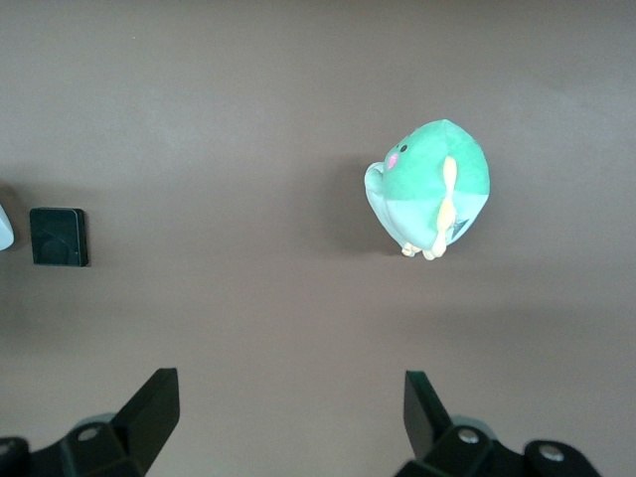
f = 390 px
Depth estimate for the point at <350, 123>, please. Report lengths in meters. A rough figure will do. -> Depth: 0.52 m.
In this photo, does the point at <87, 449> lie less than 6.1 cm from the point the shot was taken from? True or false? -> False
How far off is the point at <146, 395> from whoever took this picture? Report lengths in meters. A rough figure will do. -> Around 0.13 m.
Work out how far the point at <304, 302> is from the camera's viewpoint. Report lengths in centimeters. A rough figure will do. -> Somewhere near 56 cm.
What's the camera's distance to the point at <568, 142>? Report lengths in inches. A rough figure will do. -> 20 in from the camera.
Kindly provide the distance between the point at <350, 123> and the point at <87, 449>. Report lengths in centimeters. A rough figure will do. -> Somewhere around 48 cm.
